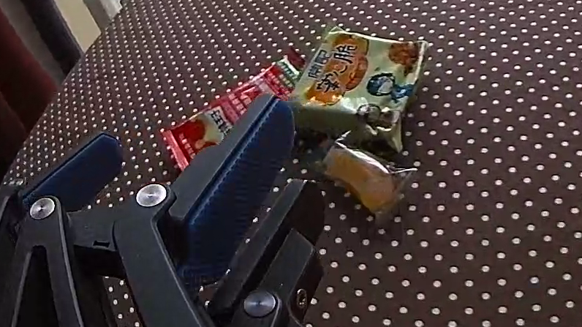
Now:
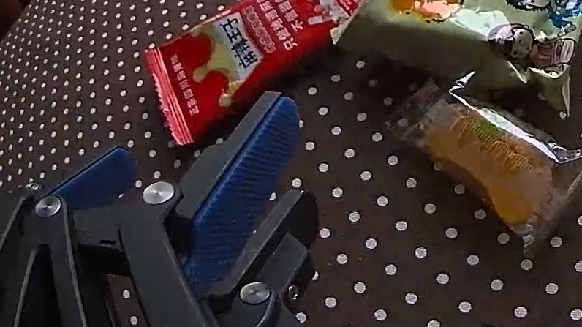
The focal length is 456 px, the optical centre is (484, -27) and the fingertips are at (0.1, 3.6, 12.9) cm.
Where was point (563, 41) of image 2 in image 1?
[395, 111]
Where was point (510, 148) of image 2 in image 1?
[367, 168]
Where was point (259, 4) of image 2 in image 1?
[232, 100]
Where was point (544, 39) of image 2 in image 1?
[387, 111]
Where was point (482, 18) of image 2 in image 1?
[353, 102]
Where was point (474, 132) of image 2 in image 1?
[349, 162]
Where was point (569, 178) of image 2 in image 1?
[402, 186]
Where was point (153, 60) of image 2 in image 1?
[168, 138]
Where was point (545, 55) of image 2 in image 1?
[387, 119]
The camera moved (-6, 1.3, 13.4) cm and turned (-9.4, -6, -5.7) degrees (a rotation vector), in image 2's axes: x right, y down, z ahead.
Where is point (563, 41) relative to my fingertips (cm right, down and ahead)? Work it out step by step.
Match in image 1: (395, 111)
Lens distortion: small
With the camera's turn undone = (395, 111) rotated by (9.4, 6, 5.7) degrees = (437, 24)
Parallax in x = 437 - 563 = -126 px
Pixels from centre = 437 - 484 = -47 px
Depth = (focal length · move right - pixels from centre · move ahead) / parallax = (456 · (-6) - (-47) · 13.4) / (-126) = (-2736 - (-629.8)) / (-126) = -2106.2 / (-126) = 16.7 cm
Right of the camera = (x - centre x) · depth / focal length = (563 - 484) · 16.7 / 456 = 2.9 cm
Down from the camera = (y - centre y) · depth / focal length = (41 - (-27)) · 16.7 / 456 = 2.5 cm
Offset = (right, down, depth) - fingertips = (2.9, 2.5, 16.7) - (0.1, 3.6, 12.9) = (2.8, -1.1, 3.8) cm
If I closed now, would that point be between the fingertips? no
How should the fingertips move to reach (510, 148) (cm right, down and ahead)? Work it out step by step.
Match in image 1: (367, 168)
Lens distortion: too large to triangulate
Depth by eye ≈ 13.3 cm
Right of the camera ≈ 0.8 cm
Down from the camera ≈ 5.4 cm
Offset = (right, down, depth) - fingertips = (0.8, 5.4, 13.3) - (0.1, 3.6, 12.9) = (0.7, 1.8, 0.4) cm
If I closed now, would that point be between the fingertips? maybe
